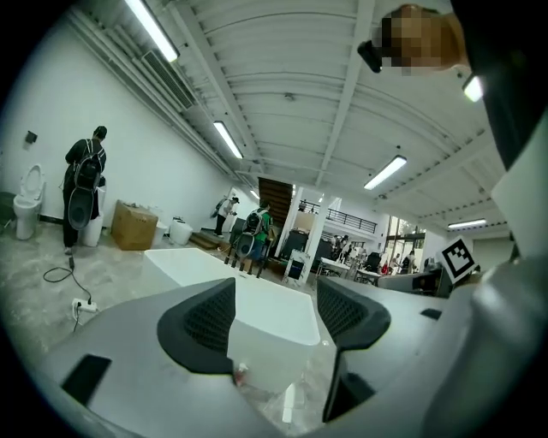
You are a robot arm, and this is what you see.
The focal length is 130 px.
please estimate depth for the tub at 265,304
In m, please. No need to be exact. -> 0.89 m
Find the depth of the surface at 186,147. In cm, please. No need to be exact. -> 269 cm
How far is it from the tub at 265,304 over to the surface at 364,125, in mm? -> 2481 mm
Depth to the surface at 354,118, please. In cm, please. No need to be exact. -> 139 cm
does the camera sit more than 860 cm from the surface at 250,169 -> No
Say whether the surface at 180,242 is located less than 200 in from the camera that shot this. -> Yes
